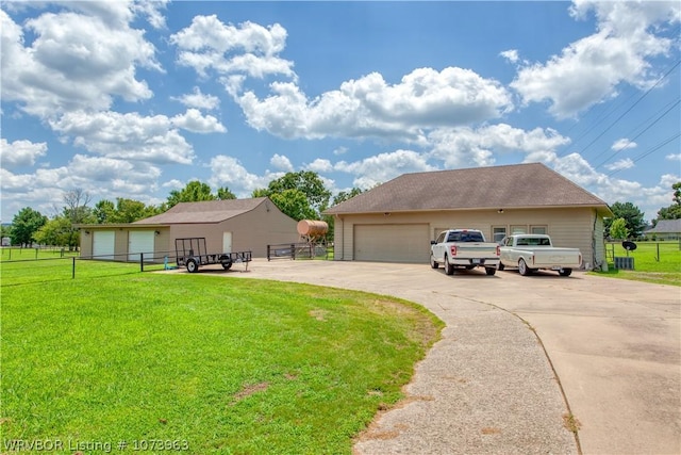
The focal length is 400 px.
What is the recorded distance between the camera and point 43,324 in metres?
6.06

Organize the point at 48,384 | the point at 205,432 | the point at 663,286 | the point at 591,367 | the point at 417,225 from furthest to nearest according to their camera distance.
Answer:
the point at 417,225
the point at 663,286
the point at 591,367
the point at 48,384
the point at 205,432

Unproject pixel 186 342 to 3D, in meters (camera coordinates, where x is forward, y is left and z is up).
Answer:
(5.30, 2.04, -1.52)

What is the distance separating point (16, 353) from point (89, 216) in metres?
77.0

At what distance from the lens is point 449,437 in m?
3.22

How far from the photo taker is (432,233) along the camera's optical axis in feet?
76.8

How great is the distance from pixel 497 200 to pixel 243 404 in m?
20.6

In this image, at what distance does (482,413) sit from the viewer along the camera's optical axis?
12.0 feet

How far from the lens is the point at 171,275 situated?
15367 mm

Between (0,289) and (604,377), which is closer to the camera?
(604,377)

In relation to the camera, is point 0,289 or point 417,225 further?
point 417,225

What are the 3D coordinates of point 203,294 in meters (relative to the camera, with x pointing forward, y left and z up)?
(9.32, 3.19, -1.56)

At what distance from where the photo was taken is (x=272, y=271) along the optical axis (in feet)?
60.4

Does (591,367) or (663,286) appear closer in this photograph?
(591,367)

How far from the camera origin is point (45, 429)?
3.12 m

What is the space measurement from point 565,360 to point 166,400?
4708mm

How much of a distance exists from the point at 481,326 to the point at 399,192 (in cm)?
1997

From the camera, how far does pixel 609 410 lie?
12.1ft

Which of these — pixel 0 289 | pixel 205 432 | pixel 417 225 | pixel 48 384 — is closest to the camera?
pixel 205 432

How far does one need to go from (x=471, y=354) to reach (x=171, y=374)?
12.6 feet

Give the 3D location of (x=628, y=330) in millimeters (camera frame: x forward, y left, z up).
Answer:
(6656, -4790, -1718)

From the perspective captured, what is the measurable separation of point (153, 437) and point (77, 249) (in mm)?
57693

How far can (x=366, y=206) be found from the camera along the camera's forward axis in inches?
1011
